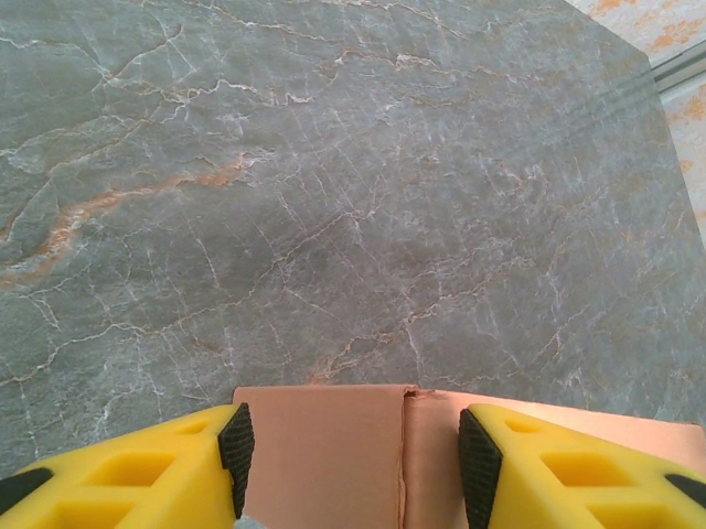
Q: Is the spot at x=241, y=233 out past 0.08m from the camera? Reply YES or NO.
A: YES
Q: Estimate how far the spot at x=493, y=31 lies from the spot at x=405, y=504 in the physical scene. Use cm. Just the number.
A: 38
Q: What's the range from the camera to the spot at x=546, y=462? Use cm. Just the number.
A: 7
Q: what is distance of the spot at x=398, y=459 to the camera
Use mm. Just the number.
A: 90
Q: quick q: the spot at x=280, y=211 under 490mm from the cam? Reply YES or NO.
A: YES
